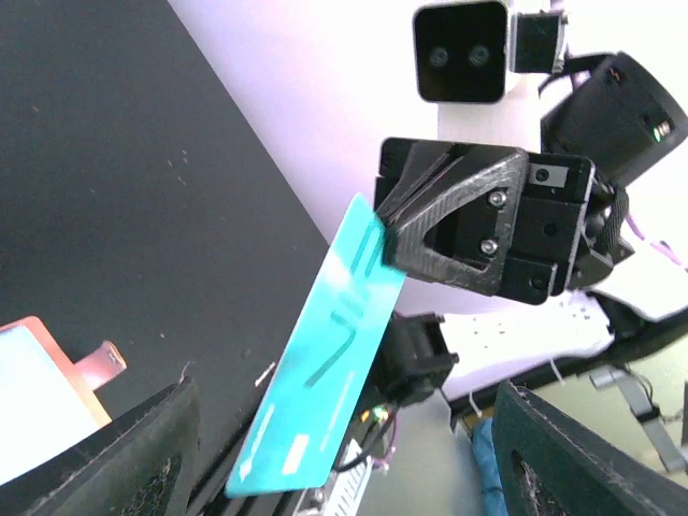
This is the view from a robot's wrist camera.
camera to point (69,303) distance pls

~297 mm

Based on this photo, what's the distance between point (116,218) and point (368,57)?

~507 mm

Estimate, in the real 3D scene, the distance from point (502,66) to point (649,57).

~566 mm

From the camera's point of view, how much farther is point (649,57) than point (533,432)?

~496 mm

Could you tell me how far apart point (586,103) and point (533,432) really are?

~224 mm

Measured from the camera, is point (116,218) farther than point (502,66)? Yes or no?

yes

What's the distance to point (368,57) from the camera position?

~699 mm

